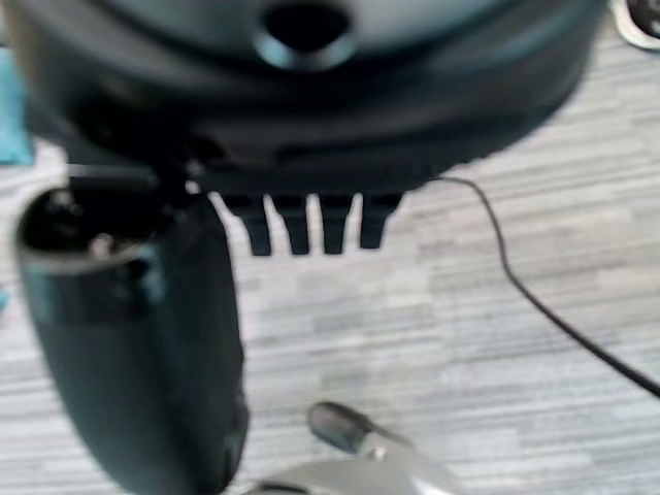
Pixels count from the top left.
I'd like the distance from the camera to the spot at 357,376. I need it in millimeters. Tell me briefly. From the lens, the spot at 357,376 is about 583 millimeters away.
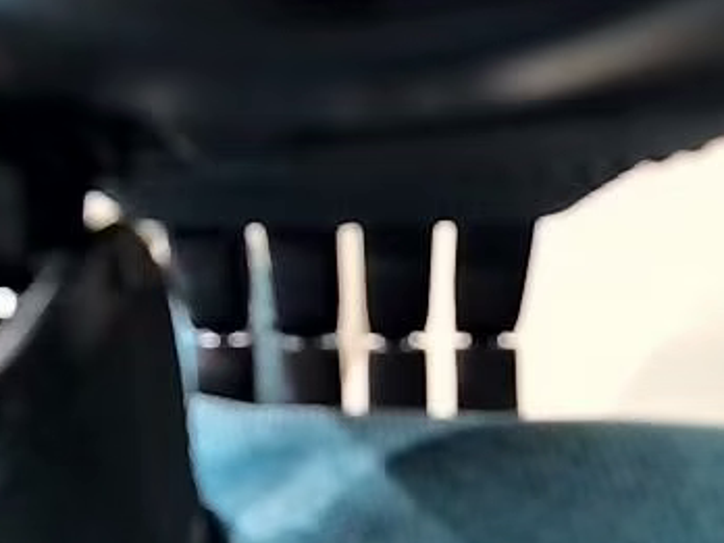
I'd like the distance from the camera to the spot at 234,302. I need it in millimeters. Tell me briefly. From the lens, the spot at 234,302 is about 124 millimeters away.
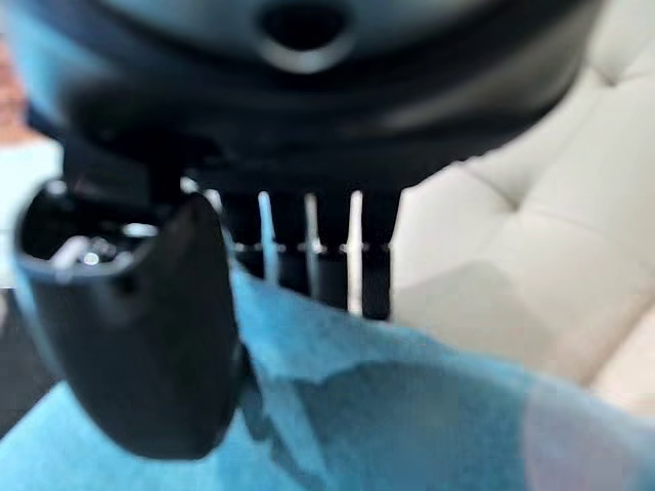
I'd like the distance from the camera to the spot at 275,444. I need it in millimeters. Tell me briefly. From the lens, the spot at 275,444 is about 89 millimeters away.
